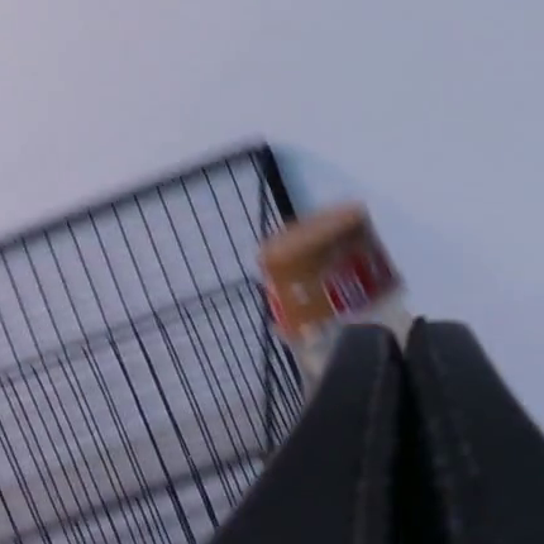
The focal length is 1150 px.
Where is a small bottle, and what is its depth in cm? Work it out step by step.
Position in the image: (333, 282)
Opposite edges: (275, 319), (391, 263)
Span in pixels = √((391 − 275)² + (319 − 263)²) = 129 px
Real span ≈ 3.4 cm
Depth = focal length × real span / span in pixels = 1150 × 3.4 / 129 = 30.3 cm
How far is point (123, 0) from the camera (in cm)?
57.8
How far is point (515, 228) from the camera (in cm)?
59.7
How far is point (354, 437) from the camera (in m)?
0.090
